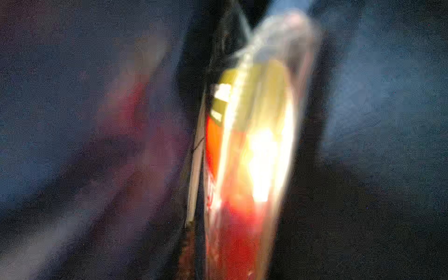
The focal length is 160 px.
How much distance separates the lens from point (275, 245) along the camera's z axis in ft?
0.226

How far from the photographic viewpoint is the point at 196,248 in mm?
79

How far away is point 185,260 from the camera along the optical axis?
2.66 inches

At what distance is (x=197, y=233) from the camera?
0.088m

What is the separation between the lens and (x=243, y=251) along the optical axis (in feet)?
0.229

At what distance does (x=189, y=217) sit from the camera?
10.2cm
